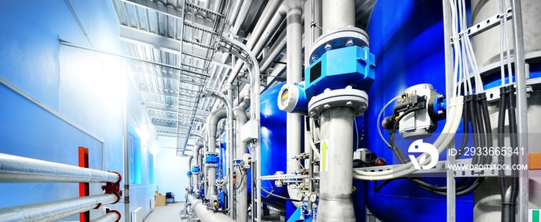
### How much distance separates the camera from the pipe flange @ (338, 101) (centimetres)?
About 126.3 cm.

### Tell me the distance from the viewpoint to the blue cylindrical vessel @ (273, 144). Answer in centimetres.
About 325.8 cm.

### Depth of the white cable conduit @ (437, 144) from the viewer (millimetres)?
About 1029 mm.

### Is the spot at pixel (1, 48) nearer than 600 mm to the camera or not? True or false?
False.

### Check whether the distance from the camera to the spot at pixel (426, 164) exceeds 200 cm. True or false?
False.

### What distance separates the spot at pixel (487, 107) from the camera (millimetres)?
About 942 mm.

